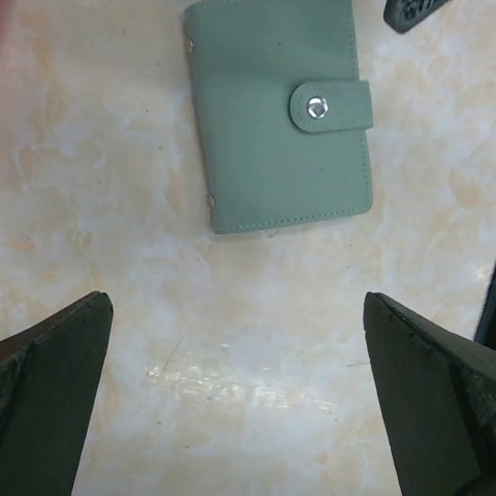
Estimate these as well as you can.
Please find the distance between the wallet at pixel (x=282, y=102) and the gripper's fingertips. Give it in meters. 0.100 m
